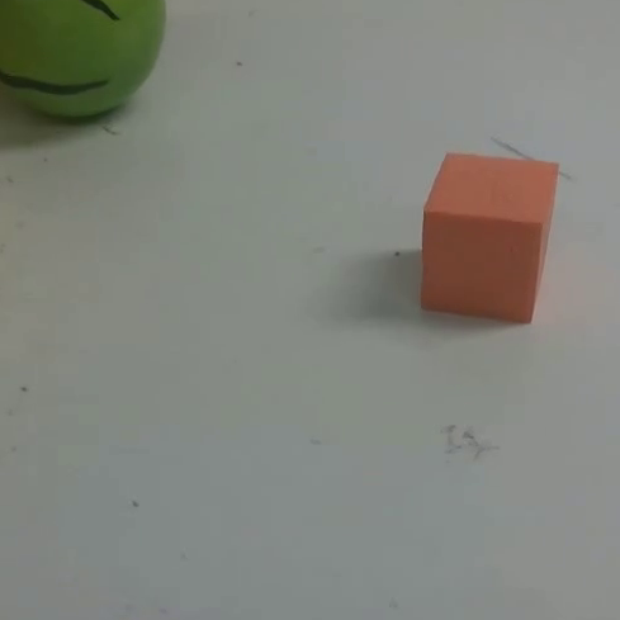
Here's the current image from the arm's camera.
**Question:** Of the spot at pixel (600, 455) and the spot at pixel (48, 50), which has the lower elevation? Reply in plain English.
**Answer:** It's the spot at pixel (600, 455).

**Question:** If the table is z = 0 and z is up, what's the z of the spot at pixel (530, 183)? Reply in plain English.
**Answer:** It's 36 mm up.

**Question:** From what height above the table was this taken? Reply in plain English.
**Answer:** It's 227 mm up.

